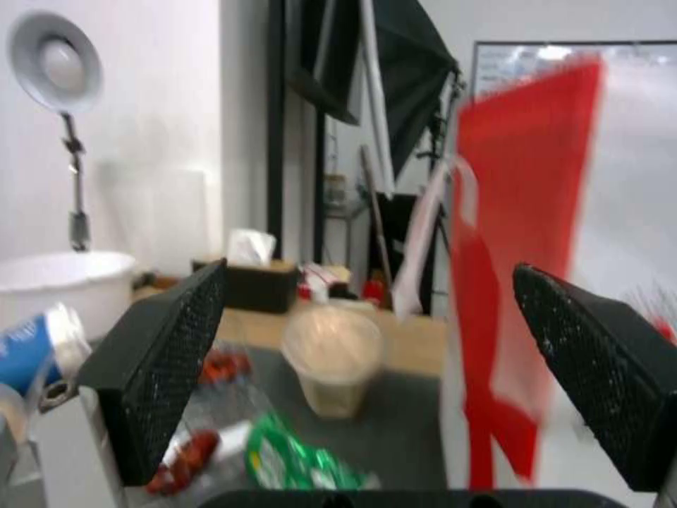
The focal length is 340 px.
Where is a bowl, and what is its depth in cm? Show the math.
Position in the image: (332, 344)
Endpoints: (305, 398), (352, 312)
Apparent size = √((352 - 305)² + (398 - 312)²) = 98 px
Real size ≈ 15.7 cm
Depth = focal length · real size / apparent size = 340 · 15.7 / 98 = 54.5 cm
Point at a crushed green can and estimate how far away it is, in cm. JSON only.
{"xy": [281, 463], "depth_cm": 35.3}
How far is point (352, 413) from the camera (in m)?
0.485
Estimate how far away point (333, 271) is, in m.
1.454
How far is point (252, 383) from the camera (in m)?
0.512
